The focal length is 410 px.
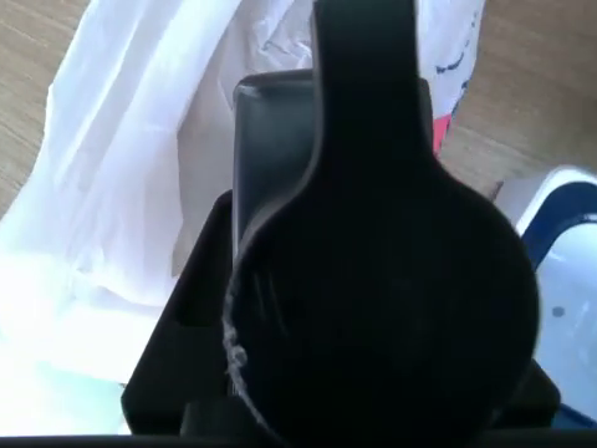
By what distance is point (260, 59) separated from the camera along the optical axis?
0.246 m

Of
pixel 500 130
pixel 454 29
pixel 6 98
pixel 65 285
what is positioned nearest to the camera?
pixel 454 29

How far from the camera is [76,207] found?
0.206m

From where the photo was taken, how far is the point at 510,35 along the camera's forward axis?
0.236 meters

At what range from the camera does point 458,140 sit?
23.6 cm

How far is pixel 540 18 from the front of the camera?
0.767 feet

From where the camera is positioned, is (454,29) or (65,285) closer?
(454,29)

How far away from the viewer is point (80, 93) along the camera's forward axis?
0.711ft

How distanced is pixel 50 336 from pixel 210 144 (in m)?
0.140

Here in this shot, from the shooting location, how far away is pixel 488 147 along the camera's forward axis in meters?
0.233

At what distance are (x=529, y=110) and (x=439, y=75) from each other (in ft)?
0.353

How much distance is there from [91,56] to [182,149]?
0.073 meters

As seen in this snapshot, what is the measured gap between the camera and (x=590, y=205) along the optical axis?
15.6 centimetres

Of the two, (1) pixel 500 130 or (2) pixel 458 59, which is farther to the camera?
(1) pixel 500 130

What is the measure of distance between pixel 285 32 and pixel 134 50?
0.297ft

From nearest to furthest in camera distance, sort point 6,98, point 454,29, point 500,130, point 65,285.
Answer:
1. point 454,29
2. point 65,285
3. point 500,130
4. point 6,98

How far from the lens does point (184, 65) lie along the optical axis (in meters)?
0.236

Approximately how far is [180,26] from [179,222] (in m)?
0.118

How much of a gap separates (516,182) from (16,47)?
0.369 m

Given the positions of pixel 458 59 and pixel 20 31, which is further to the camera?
pixel 20 31

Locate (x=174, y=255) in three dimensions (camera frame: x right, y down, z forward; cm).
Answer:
(-8.0, 2.0, 25.4)

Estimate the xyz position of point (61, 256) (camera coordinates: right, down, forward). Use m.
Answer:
(-0.118, 0.016, 0.191)

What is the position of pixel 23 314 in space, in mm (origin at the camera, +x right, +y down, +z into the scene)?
(-128, 42, 178)
